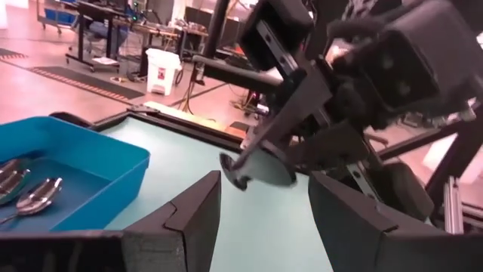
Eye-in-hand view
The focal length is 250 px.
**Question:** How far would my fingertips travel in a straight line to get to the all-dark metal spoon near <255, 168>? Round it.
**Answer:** Roughly 0.04 m.

